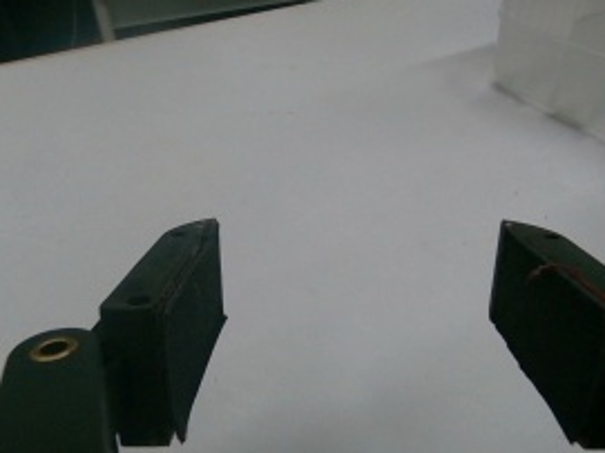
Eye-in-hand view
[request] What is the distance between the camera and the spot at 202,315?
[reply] Approx. 8.7 centimetres
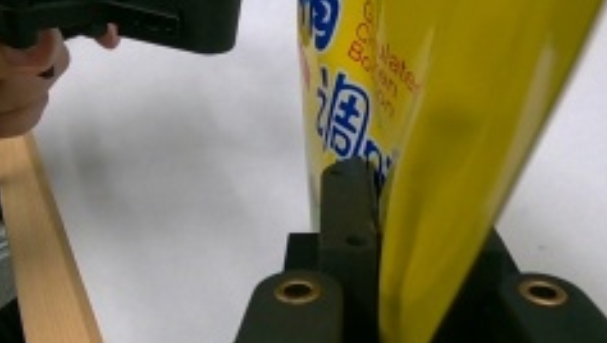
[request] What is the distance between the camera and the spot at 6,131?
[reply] Approx. 24.8 centimetres
